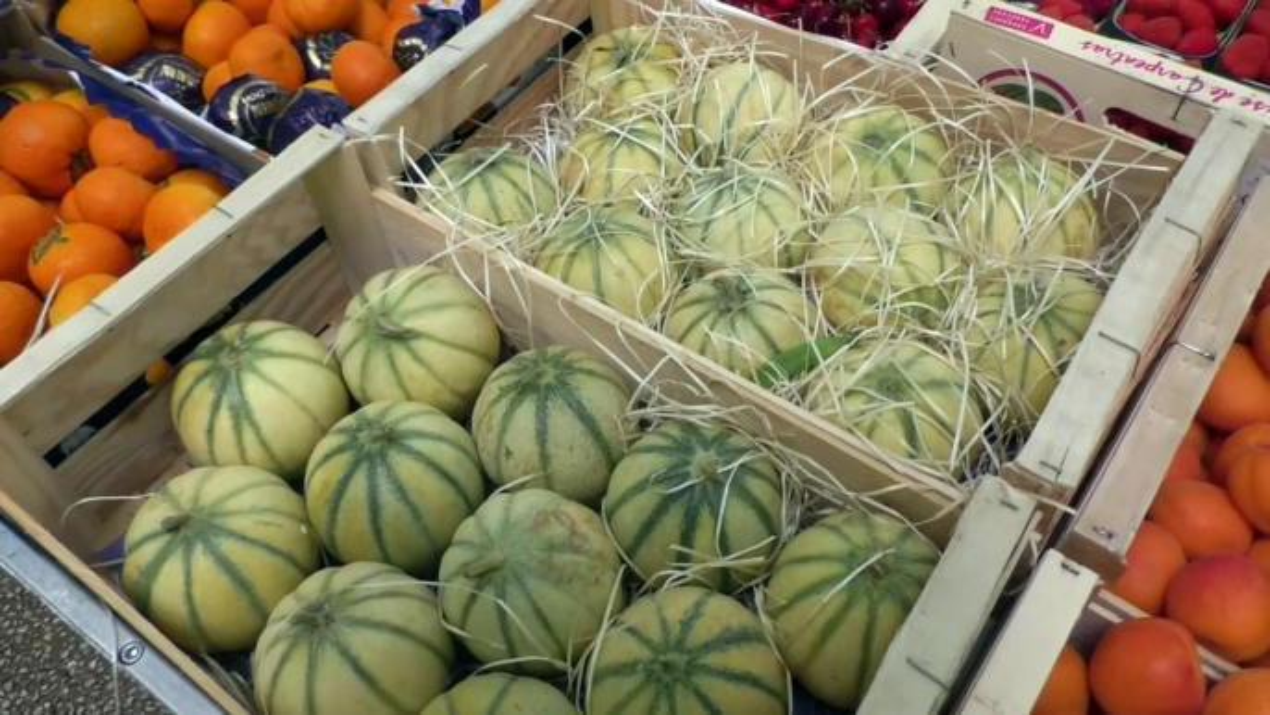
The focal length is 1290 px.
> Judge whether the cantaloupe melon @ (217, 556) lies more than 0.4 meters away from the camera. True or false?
True
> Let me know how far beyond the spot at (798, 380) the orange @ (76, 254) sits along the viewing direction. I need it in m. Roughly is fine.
Looks like 0.16 meters.
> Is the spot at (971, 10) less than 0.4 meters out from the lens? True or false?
False
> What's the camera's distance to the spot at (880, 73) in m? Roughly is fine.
Roughly 1.01 meters from the viewpoint.
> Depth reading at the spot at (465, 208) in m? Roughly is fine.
The camera is 0.94 meters from the spot at (465, 208).
